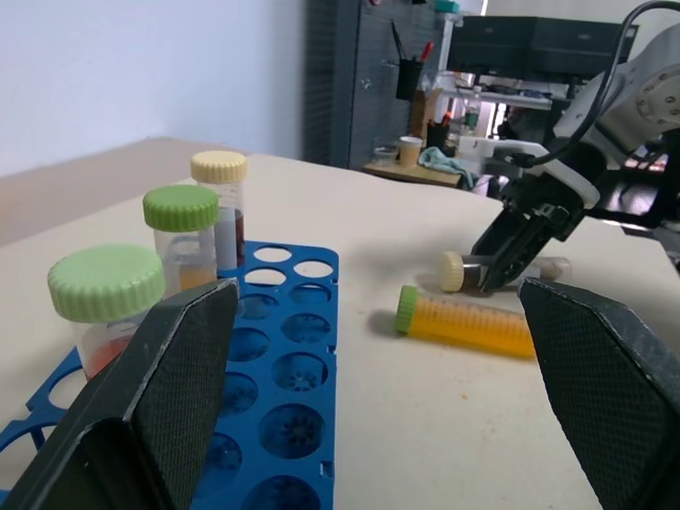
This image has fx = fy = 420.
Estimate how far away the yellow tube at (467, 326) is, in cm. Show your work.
Actual size ≈ 3.2 cm
Endpoints: (462, 347), (473, 303)
Apparent size = √((473 − 462)² + (347 − 303)²) = 45 px
Depth = focal length × actual size ÷ apparent size = 420 × 3.2 ÷ 45 = 29.9 cm
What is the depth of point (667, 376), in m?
0.061
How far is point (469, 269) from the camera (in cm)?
35.1
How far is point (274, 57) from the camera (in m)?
1.024
